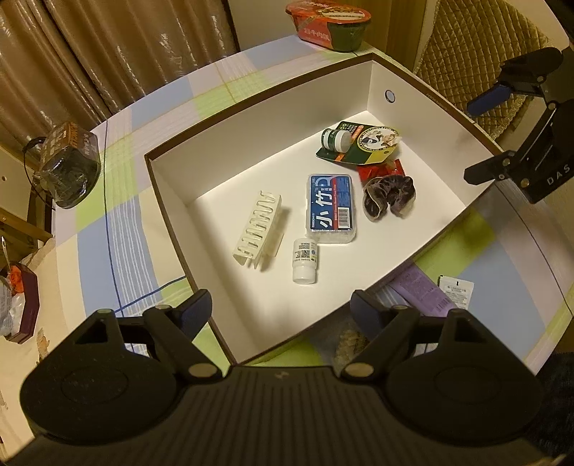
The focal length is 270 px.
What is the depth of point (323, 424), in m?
0.042
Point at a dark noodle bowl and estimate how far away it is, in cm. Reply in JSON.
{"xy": [68, 165], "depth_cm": 35.8}
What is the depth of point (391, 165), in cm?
32.3
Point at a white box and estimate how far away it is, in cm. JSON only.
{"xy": [258, 143], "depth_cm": 35.0}
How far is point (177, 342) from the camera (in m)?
0.071
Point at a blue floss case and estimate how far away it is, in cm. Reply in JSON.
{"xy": [331, 208], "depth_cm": 30.6}
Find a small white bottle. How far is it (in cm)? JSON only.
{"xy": [305, 259], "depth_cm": 28.8}
